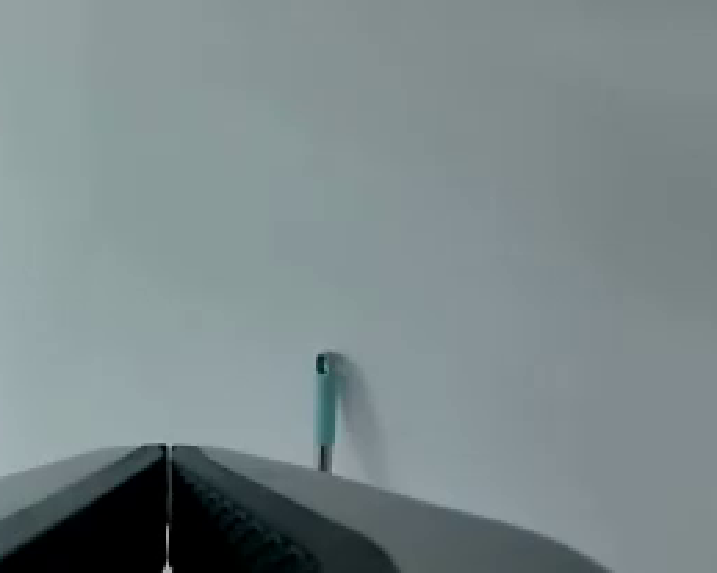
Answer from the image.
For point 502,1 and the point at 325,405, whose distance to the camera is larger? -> the point at 325,405
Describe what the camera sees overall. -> A plain, pale grey surface fills most of the view. A teal handle with a hole at its end and a metal shaft stands out against it, casting a soft shadow to its right. The grey and black gripper covers the bottom of the picture.
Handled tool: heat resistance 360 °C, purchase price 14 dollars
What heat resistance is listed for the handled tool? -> The handled tool's listed heat resistance is 360 °C.
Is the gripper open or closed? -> The gripper looks closed, with its finger tips almost touching.
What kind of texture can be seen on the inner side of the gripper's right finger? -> Small dark raised bumps
